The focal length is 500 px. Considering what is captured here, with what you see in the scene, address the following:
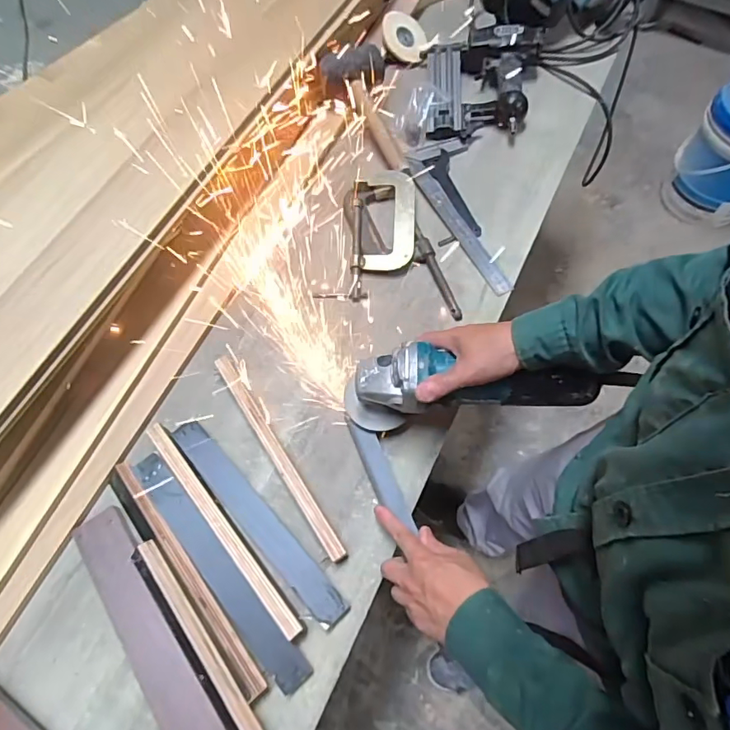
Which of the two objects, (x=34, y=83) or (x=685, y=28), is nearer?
(x=34, y=83)

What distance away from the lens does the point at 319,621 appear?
0.52 m

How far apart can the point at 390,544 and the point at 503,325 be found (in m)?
0.28

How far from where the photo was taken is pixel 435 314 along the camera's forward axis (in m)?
0.70

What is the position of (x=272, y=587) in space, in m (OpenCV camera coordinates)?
(-0.098, 0.235, 0.524)

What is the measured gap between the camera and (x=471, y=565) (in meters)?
0.49

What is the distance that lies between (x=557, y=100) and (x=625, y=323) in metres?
0.63

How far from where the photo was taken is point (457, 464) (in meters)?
1.35

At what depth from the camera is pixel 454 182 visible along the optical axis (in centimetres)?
80.4

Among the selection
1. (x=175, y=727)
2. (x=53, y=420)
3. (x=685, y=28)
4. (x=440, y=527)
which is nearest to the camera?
(x=175, y=727)

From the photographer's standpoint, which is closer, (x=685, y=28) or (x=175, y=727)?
(x=175, y=727)

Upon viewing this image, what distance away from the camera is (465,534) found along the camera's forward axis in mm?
1219

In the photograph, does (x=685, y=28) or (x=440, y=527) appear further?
(x=685, y=28)

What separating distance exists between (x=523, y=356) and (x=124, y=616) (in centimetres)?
50.1

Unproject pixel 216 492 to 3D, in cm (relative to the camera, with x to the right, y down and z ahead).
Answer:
(-17.6, 15.1, 58.8)

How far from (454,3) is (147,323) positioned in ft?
2.93

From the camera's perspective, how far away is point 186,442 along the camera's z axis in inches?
23.57

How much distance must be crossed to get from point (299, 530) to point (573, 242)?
4.796 ft

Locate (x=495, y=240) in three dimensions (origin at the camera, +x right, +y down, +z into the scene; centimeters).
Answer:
(20.0, -19.0, 76.0)

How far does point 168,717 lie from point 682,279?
629 millimetres

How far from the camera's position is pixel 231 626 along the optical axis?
1.689 ft

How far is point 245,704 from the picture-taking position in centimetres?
48.3

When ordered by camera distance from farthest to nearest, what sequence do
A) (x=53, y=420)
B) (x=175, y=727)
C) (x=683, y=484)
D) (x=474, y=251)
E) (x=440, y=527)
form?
(x=440, y=527) → (x=474, y=251) → (x=53, y=420) → (x=175, y=727) → (x=683, y=484)
